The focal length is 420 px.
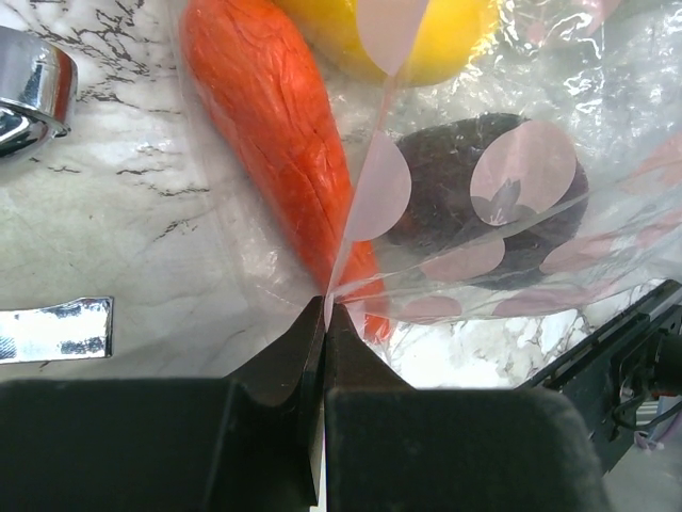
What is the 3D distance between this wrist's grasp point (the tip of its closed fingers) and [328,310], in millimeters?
17

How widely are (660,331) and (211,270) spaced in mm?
493

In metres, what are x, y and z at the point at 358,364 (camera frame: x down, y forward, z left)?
(0.022, 0.089, -0.003)

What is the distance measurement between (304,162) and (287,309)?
0.06 m

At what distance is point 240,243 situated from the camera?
0.15 m

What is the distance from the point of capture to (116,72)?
0.12m

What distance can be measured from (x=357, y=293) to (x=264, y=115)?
0.07m

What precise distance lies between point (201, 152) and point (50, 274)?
0.06 metres

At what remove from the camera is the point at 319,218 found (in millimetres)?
145

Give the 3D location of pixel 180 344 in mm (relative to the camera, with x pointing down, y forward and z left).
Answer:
(29, 144, 56)

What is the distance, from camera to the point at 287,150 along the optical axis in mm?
134

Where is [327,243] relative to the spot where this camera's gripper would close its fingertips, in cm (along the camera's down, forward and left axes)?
(-2.5, 0.0, -0.1)

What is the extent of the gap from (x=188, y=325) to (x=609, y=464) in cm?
44.1

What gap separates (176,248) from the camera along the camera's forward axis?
0.14 meters

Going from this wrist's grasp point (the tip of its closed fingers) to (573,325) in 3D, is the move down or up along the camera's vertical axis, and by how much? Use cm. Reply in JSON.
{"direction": "down", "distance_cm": 3.4}

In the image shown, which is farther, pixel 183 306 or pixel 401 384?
pixel 183 306

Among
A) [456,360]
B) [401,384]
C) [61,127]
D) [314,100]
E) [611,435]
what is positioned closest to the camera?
[401,384]

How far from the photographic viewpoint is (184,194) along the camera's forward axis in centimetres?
14.1

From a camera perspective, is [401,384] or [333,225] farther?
[333,225]

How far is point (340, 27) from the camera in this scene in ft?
0.44

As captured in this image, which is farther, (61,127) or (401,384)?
(61,127)

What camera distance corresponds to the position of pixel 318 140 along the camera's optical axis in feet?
0.45

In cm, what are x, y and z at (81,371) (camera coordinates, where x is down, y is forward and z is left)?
(3.4, 12.6, 8.0)

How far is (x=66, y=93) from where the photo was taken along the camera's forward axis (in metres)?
0.10

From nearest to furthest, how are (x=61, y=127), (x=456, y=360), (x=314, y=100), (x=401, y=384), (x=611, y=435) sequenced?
(x=401, y=384) → (x=61, y=127) → (x=314, y=100) → (x=456, y=360) → (x=611, y=435)

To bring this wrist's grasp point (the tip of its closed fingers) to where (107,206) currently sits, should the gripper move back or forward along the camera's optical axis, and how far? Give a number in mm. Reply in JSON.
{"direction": "back", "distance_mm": 22}
